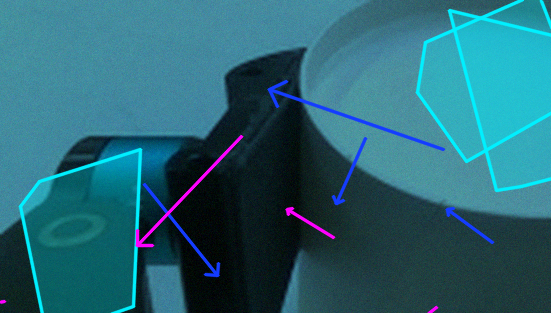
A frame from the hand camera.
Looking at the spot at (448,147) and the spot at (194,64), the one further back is the spot at (194,64).
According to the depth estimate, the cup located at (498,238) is 70 mm from the camera.
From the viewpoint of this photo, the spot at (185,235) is 81 mm away.
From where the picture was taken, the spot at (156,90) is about 427 mm away.
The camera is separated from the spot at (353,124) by 87 mm.
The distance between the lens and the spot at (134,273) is 68 mm.
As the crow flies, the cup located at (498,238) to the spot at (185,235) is 34 mm.
